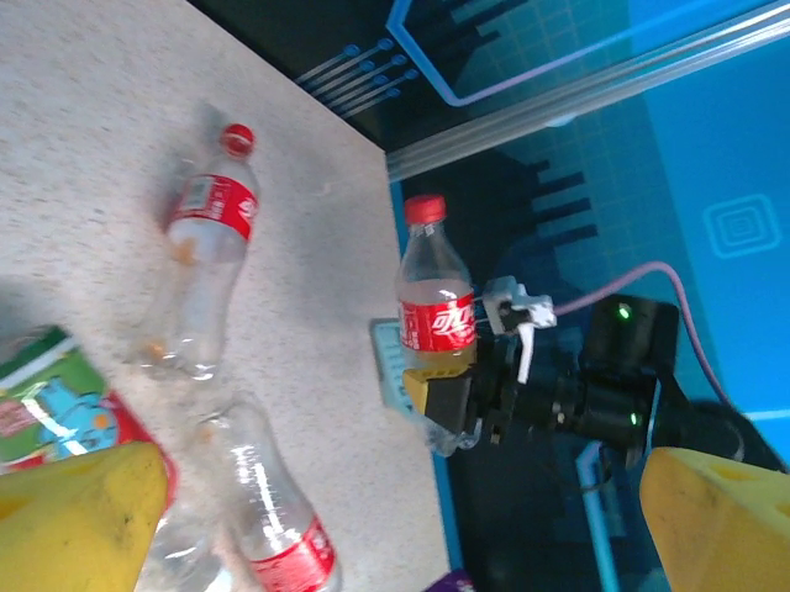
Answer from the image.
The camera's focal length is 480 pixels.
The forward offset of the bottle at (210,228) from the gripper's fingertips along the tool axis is 0.280 metres.
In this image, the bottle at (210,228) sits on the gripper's left.
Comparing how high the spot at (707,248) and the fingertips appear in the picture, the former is higher.
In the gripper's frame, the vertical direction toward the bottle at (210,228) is down.
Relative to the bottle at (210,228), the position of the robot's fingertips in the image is lower.
